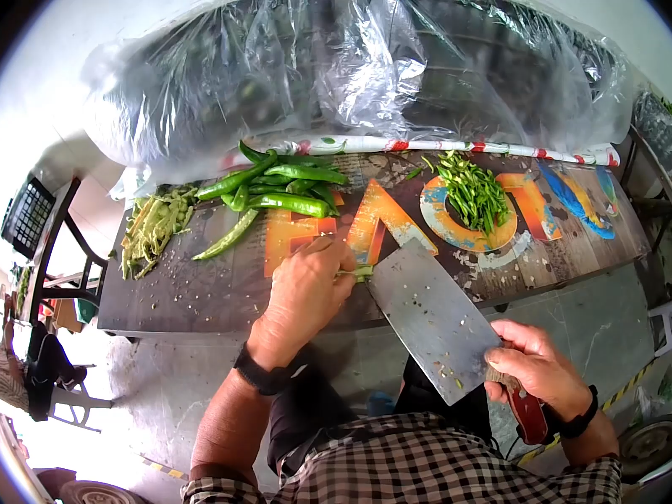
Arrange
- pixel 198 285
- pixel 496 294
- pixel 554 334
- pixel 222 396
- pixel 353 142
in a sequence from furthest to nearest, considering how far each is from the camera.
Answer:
1. pixel 554 334
2. pixel 353 142
3. pixel 198 285
4. pixel 496 294
5. pixel 222 396

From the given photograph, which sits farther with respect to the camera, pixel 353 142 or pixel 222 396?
pixel 353 142

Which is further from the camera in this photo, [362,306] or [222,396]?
[362,306]

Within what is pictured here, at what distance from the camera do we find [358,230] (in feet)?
1.097

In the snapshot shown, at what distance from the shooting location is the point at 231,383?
0.694 feet

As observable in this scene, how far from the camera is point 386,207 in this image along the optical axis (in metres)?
0.347

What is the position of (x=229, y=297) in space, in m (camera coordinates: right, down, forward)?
(-0.140, 0.058, 0.314)

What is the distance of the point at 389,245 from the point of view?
32.2 centimetres

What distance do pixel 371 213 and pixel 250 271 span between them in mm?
178

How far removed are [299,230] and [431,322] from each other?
8.09 inches

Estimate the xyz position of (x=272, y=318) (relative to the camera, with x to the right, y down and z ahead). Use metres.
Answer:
(-0.059, 0.060, 0.226)

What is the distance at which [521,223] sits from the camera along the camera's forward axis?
31.1cm

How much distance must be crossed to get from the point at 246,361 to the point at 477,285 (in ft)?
0.893

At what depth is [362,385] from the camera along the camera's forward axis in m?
0.903

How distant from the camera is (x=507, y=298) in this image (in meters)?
0.269

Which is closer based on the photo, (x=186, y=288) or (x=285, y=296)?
(x=285, y=296)

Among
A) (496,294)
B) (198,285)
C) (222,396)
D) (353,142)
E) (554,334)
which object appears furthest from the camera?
(554,334)

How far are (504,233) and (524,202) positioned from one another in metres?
0.084

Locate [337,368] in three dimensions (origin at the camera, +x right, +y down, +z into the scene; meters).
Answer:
(0.003, 0.454, 0.934)

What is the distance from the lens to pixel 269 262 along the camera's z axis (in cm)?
33.0

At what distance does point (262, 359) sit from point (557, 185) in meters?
0.541

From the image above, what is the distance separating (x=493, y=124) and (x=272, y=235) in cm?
37.3

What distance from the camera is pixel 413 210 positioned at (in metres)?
0.341
